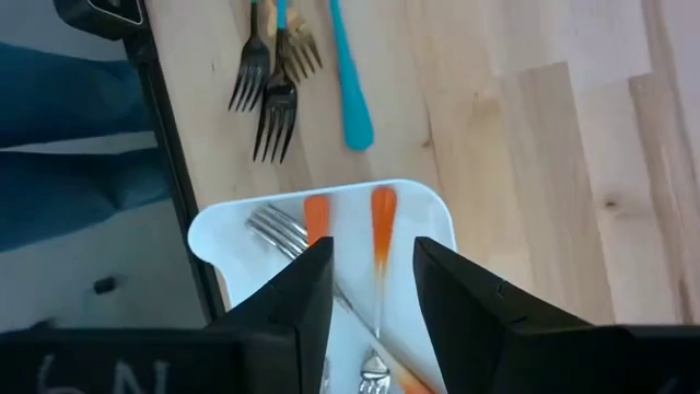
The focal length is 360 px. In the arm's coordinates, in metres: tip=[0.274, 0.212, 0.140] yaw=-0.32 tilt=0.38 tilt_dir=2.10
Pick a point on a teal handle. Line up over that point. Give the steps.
Teal handle: pixel (358, 129)
Where the gripper would land: (422, 199)
Gap right in the image ~ -0.045 m
Gap up in the image ~ 0.047 m
Image right, in the arm's axes = (cos(yaw), sin(yaw)) = (cos(-0.32), sin(-0.32)) = (0.949, -0.315)
Image up, in the arm's axes = (-sin(yaw), cos(yaw)) = (0.315, 0.949)
Move = gap right * image right + gap up * image up = -0.045 * (0.949, -0.315) + 0.047 * (0.315, 0.949) = (-0.028, 0.059) m
Target = tip + move = (0.274, 0.212) + (-0.028, 0.059) = (0.246, 0.271) m
Length of the move = sqrt((-0.028)**2 + 0.059**2) = 0.065 m
Lined up before the move (within 0.02 m)? 0.065 >= 0.02, so no
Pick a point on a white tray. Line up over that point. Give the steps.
White tray: pixel (248, 262)
Where the gripper would land: (422, 199)
Gap right in the image ~ -0.115 m
Gap up in the image ~ -0.044 m
Image right, in the arm's axes = (cos(yaw), sin(yaw)) = (cos(-0.32), sin(-0.32)) = (0.949, -0.315)
Image up, in the arm's axes = (-sin(yaw), cos(yaw)) = (0.315, 0.949)
Move = gap right * image right + gap up * image up = -0.115 * (0.949, -0.315) + (-0.044) * (0.315, 0.949) = (-0.123, -0.006) m
Target = tip + move = (0.274, 0.212) + (-0.123, -0.006) = (0.151, 0.206) m
Length of the move = sqrt((-0.123)**2 + (-0.006)**2) = 0.123 m
Lined up before the move (within 0.02 m)? 0.123 >= 0.02, so no
